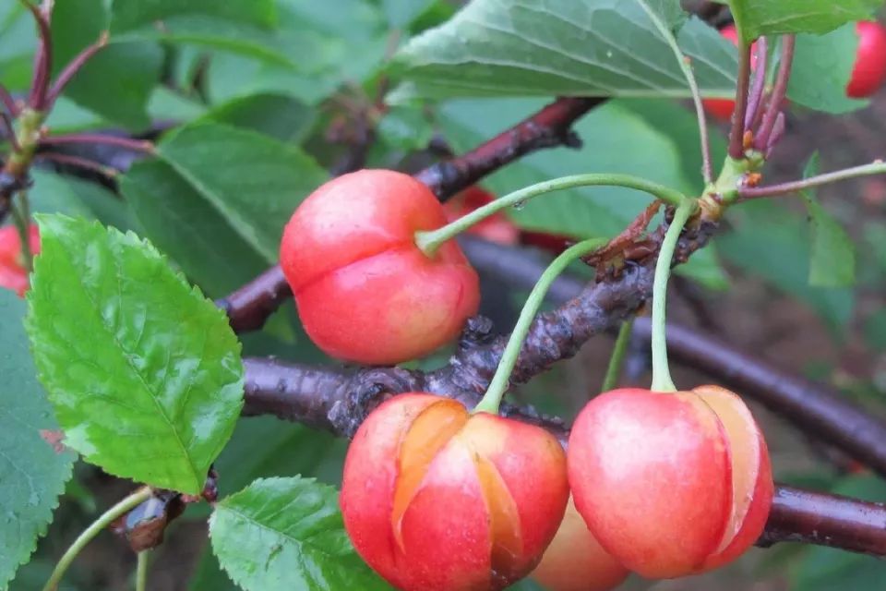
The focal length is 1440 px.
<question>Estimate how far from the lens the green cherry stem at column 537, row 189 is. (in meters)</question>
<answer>Approx. 0.149 m.</answer>
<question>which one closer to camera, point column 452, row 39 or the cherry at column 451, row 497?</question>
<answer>The cherry at column 451, row 497.</answer>
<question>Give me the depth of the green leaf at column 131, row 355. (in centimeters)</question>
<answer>Approx. 14.5 cm.</answer>
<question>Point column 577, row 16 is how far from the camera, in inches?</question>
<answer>Approx. 6.8 in.</answer>
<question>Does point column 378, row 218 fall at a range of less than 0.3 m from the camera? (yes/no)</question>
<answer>Yes.</answer>
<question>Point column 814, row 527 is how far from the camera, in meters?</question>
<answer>Approx. 0.155 m.</answer>
